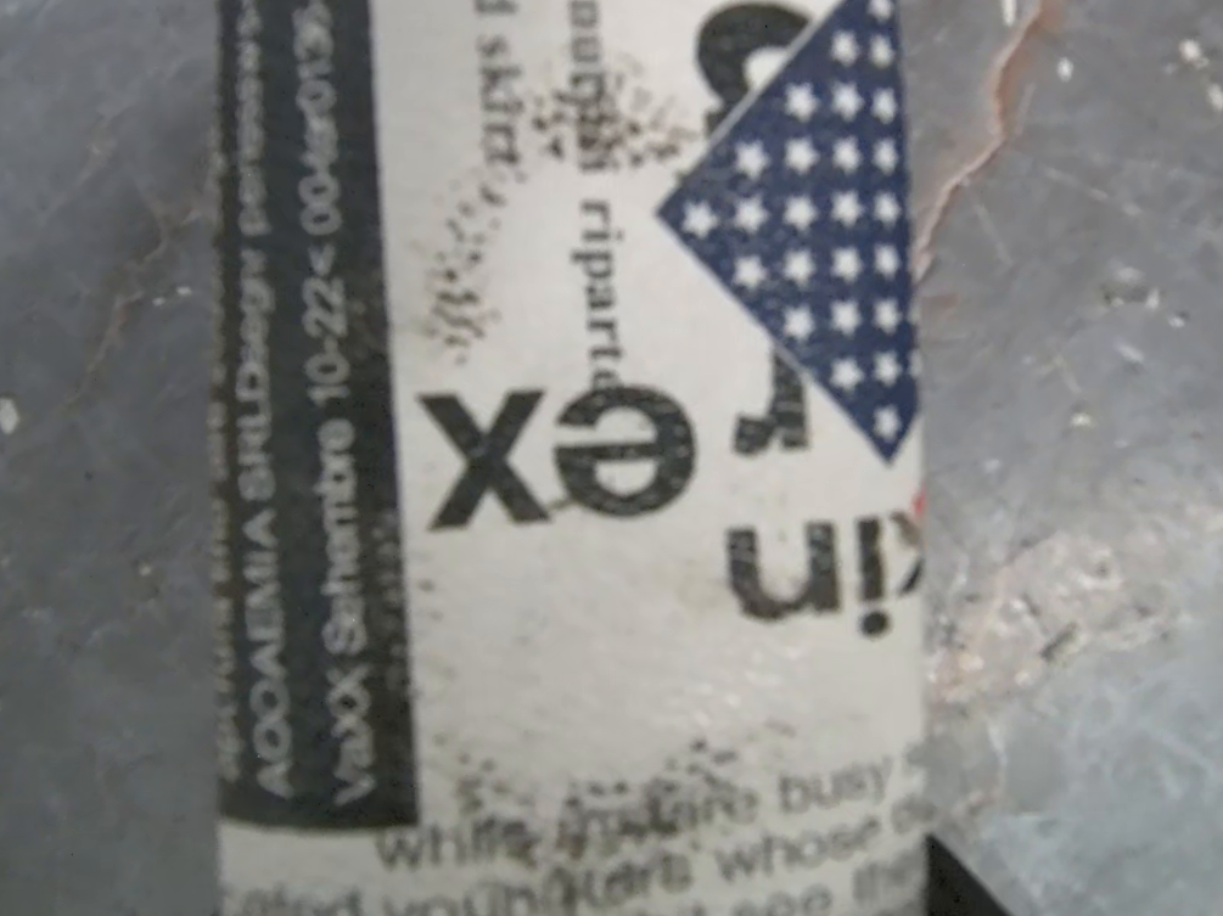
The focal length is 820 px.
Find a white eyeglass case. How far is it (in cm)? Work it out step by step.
Pixel: (573, 421)
Opposite edges: (216, 396), (916, 388)
Apparent size = sqrt((916 - 216)**2 + (396 - 388)**2) = 700 px
Real size ~ 5.8 cm
Depth = focal length * real size / apparent size = 820 * 5.8 / 700 = 6.8 cm
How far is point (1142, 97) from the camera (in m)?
0.095
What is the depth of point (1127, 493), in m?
0.096
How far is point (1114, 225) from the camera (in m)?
0.095
